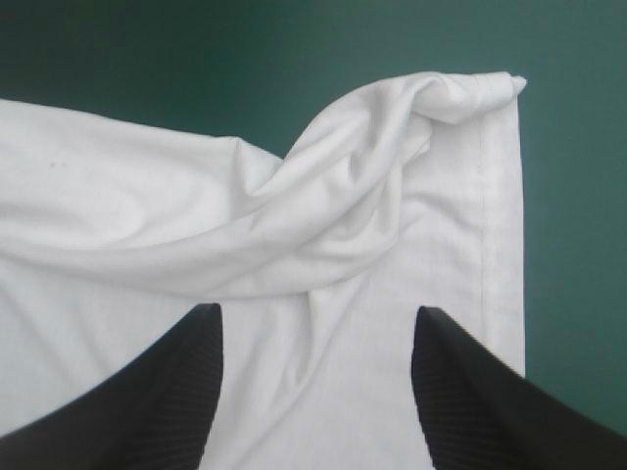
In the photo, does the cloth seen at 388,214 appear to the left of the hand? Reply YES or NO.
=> NO
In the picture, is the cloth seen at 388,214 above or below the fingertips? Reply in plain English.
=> The cloth seen at 388,214 appears above the fingertips in the picture.
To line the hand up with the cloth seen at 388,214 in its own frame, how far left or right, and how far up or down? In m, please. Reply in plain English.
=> Aligning the claw with the cloth seen at 388,214 in the tool frame takes 0.042m to the right and 0.026m down.
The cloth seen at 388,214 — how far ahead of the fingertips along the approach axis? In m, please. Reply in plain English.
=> The remaining forward travel before the fingers are even with the cloth seen at 388,214 is 0.156m.
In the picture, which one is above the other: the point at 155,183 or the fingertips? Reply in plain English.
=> In the picture, the point at 155,183 is above the fingertips.
